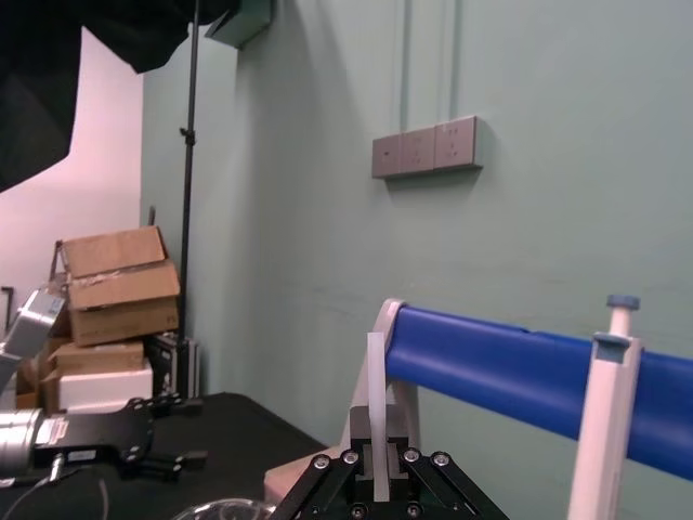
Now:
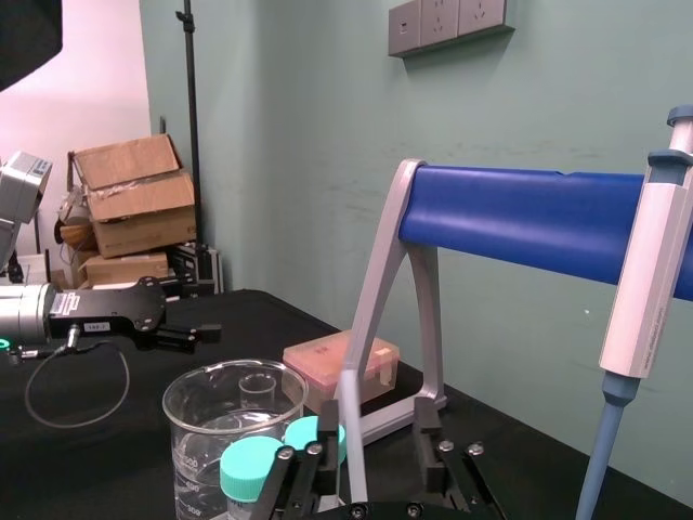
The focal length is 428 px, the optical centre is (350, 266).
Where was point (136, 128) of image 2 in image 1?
[125, 214]
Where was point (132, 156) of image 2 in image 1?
[119, 246]
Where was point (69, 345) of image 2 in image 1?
[52, 477]
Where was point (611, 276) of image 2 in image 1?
[573, 432]
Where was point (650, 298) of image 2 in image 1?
[605, 464]
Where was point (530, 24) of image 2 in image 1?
[495, 165]
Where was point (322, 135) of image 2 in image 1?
[307, 240]
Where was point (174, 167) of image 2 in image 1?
[160, 257]
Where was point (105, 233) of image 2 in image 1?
[82, 321]
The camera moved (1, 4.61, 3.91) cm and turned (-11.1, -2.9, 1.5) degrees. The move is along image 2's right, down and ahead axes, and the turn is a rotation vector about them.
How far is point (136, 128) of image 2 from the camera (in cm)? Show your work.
Same point in image 1: (125, 214)
Lens distortion: small
Corrected for the turn = (125, 214) rotated by (11.1, 2.9, -1.5) degrees = (141, 135)
Disparity in y = 135 - 128 = 7 px, too small to triangulate
Estimated depth: about 245.9 cm
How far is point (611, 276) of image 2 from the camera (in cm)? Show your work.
Same point in image 1: (573, 432)
Lens distortion: small
Corrected for the turn = (573, 432) rotated by (11.1, 2.9, -1.5) degrees = (592, 340)
Disparity in y = 340 - 276 = 64 px
Pixels from centre = 340 - 266 = 74 px
Depth = (focal length * move down - pixels from centre * move ahead) / disparity = (428 * 4.61 - 74 * 3.91) / 64 = (1973.08 - 289.34) / 64 = 1683.74 / 64 = 26.3 cm
